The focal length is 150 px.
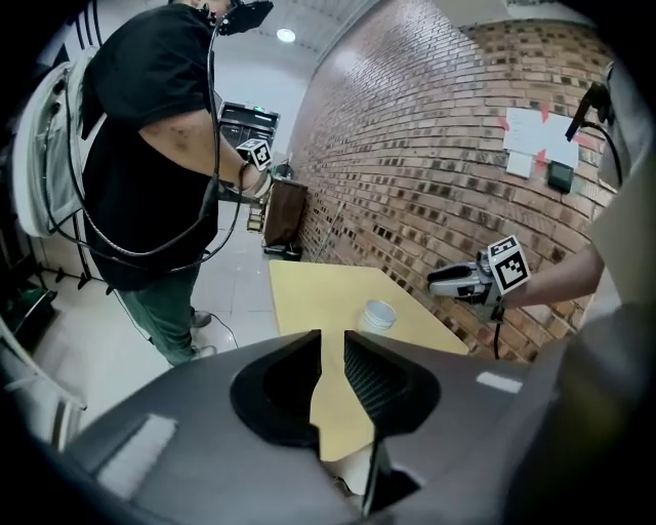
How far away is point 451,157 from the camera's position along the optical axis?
1.707 ft

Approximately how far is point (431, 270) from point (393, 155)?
0.72 metres

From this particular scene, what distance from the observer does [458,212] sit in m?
0.52

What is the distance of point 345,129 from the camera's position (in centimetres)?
133.2

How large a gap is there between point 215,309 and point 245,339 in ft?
1.31

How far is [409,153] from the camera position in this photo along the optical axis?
719mm

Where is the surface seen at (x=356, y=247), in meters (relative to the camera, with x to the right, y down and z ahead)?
(0.180, -0.063, 1.086)

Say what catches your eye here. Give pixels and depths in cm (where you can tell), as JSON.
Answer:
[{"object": "cups", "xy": [377, 315]}, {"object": "brick wall", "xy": [429, 154], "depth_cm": 61.3}]

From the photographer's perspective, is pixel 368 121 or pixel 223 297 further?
pixel 223 297

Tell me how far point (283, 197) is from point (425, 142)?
158.4 centimetres

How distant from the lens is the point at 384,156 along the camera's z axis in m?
0.88

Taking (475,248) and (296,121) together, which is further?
(296,121)

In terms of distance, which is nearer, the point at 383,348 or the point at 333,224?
the point at 383,348

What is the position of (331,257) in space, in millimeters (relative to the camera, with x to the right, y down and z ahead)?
(8, 12, 1375)

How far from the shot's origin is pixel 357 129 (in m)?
1.16

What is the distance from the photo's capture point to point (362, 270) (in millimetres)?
794

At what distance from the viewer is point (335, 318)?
1.373 feet

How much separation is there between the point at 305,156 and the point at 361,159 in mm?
1761
